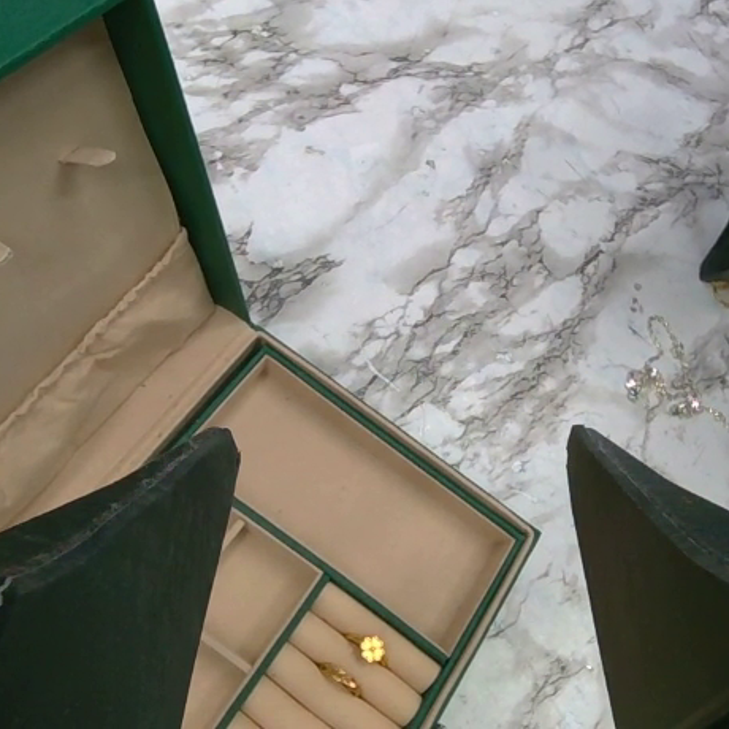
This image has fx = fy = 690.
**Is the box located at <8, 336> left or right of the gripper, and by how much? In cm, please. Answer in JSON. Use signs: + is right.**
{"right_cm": -13.3}

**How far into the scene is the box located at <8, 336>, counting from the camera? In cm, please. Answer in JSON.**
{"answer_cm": 22.5}

